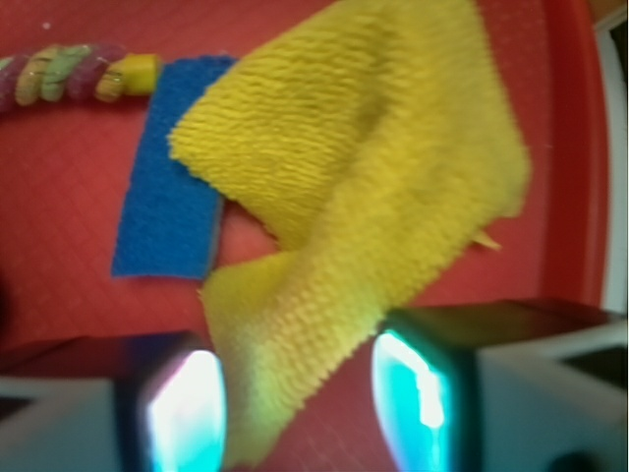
Range to the sponge at pixel x=166, y=197? I need it in centimeters. Answer in a sentence. I'd say 9.8 cm.
Estimate how far from the lens the point at x=511, y=58 is. I need it in centimeters. Tell me briefly. Roughly 12.4 cm.
What distance separates the point at x=237, y=258 from the camera? I need it in centimeters. Tell me briefly. Approximately 11.5 cm.
From this vantage point, how far off is the point at x=85, y=213? I need it in centimeters. Tell me briefly. 11.2 cm from the camera.
Is the camera more than 5.3 cm away from the point at x=82, y=29? (Y/N) Y
